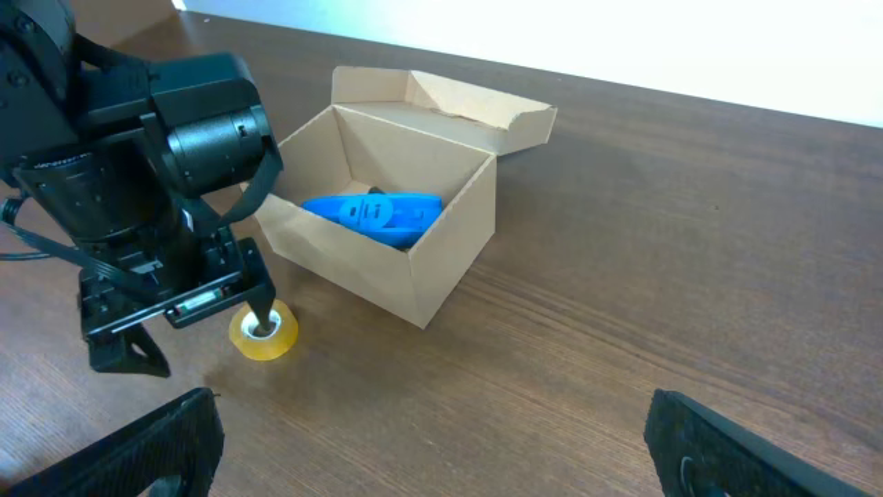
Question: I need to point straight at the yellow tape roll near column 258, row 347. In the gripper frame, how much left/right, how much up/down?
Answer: 15.4 centimeters left / 16.5 centimeters down

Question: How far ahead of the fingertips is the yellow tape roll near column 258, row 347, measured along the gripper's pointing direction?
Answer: 23.8 centimeters

